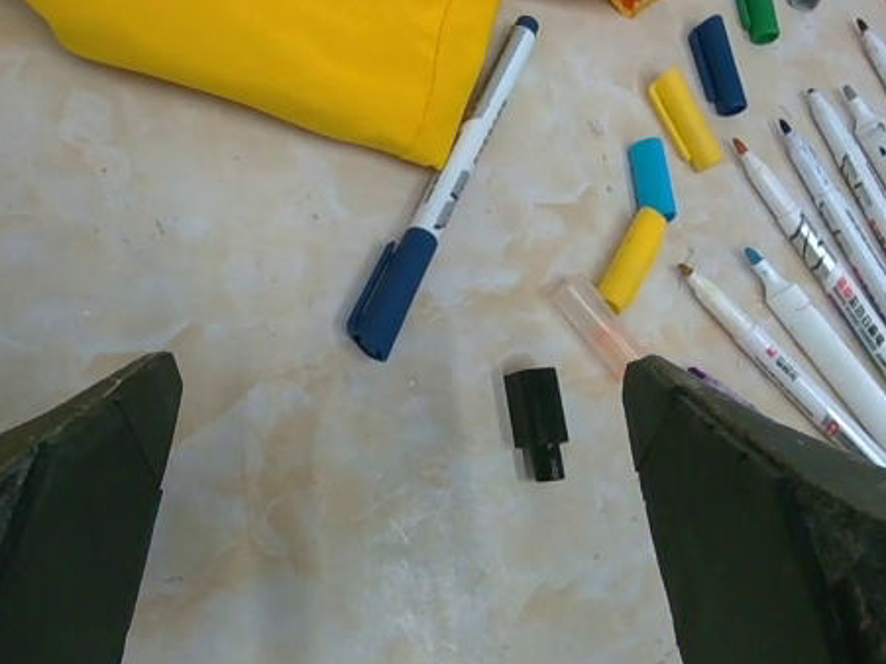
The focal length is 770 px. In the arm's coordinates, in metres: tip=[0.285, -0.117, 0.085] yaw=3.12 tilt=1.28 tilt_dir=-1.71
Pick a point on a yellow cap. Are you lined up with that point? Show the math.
Yellow cap: at (670, 95)
Spot straight below the gripper: (313, 439)
Error right in the picture ~ 0.131 m
Error up in the picture ~ 0.138 m
Picture right, in the arm's axes = (cos(yaw), sin(yaw)) = (cos(3.12), sin(3.12)) = (-1.000, 0.022)
Picture up, in the arm's axes = (-sin(yaw), cos(yaw)) = (-0.022, -1.000)
Move = error right * picture right + error up * picture up = 0.131 * (-1.000, 0.022) + 0.138 * (-0.022, -1.000) = (-0.134, -0.135) m
Goal = tip + move = (0.285, -0.117) + (-0.134, -0.135) = (0.151, -0.252) m
Distance to move = sqrt((-0.134)**2 + (-0.135)**2) = 0.190 m
Lined up (within 0.02 m)? 0.190 >= 0.02, so no
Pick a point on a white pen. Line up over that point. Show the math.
White pen: at (806, 393)
Spot straight below the gripper: (313, 439)
Error right in the picture ~ 0.177 m
Error up in the picture ~ 0.027 m
Picture right, in the arm's axes = (cos(yaw), sin(yaw)) = (cos(3.12), sin(3.12)) = (-1.000, 0.022)
Picture up, in the arm's axes = (-sin(yaw), cos(yaw)) = (-0.022, -1.000)
Move = error right * picture right + error up * picture up = 0.177 * (-1.000, 0.022) + 0.027 * (-0.022, -1.000) = (-0.178, -0.023) m
Goal = tip + move = (0.285, -0.117) + (-0.178, -0.023) = (0.107, -0.140) m
Distance to move = sqrt((-0.178)**2 + (-0.023)**2) = 0.179 m
Lined up before moving (within 0.02 m)? 0.179 >= 0.02, so no
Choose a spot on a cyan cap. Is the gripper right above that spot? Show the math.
Cyan cap: at (649, 164)
Spot straight below the gripper: (313, 439)
Error right in the picture ~ 0.117 m
Error up in the picture ~ 0.106 m
Picture right, in the arm's axes = (cos(yaw), sin(yaw)) = (cos(3.12), sin(3.12)) = (-1.000, 0.022)
Picture up, in the arm's axes = (-sin(yaw), cos(yaw)) = (-0.022, -1.000)
Move = error right * picture right + error up * picture up = 0.117 * (-1.000, 0.022) + 0.106 * (-0.022, -1.000) = (-0.119, -0.103) m
Goal = tip + move = (0.285, -0.117) + (-0.119, -0.103) = (0.166, -0.220) m
Distance to move = sqrt((-0.119)**2 + (-0.103)**2) = 0.157 m
Lined up (within 0.02 m)? 0.157 >= 0.02, so no
